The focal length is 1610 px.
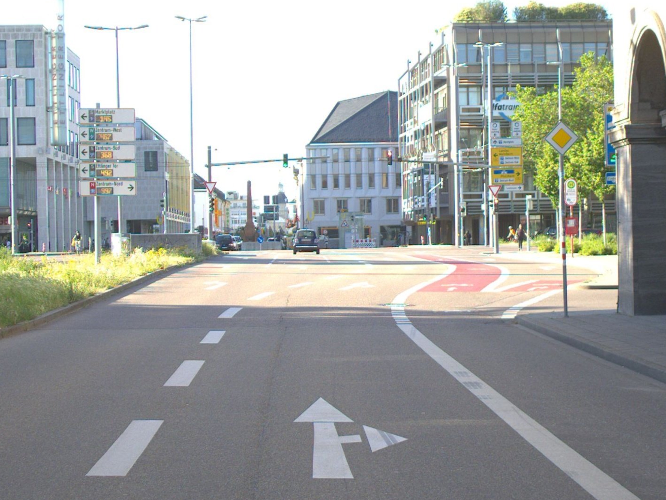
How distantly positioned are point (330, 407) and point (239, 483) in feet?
14.0

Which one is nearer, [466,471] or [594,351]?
[466,471]

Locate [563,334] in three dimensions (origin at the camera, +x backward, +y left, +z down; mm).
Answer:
(-23806, -3406, 1246)

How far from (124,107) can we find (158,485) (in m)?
42.3

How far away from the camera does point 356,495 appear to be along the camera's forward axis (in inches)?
370

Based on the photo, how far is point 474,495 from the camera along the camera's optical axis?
9.43 m

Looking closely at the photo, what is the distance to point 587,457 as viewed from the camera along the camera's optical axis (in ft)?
36.6

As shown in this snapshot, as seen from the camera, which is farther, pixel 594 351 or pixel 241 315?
pixel 241 315

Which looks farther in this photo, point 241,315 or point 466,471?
point 241,315

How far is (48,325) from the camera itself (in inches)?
1001

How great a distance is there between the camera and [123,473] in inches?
401

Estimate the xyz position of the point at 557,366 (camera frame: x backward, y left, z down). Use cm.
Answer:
(-1862, -261, 134)

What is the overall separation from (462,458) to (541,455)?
58 cm

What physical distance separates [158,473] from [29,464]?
973mm

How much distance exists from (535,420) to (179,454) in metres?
3.54

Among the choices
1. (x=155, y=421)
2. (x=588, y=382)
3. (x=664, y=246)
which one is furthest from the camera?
(x=664, y=246)

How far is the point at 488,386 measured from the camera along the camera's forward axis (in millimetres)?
16210

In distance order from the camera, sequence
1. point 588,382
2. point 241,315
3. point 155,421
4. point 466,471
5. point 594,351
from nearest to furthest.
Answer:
point 466,471, point 155,421, point 588,382, point 594,351, point 241,315

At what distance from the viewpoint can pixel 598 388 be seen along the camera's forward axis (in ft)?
52.0

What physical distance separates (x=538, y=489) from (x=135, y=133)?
42583mm

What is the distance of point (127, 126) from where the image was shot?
168 feet

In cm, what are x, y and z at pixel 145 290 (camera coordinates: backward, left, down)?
(-3698, 432, 93)

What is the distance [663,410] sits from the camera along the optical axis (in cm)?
1398
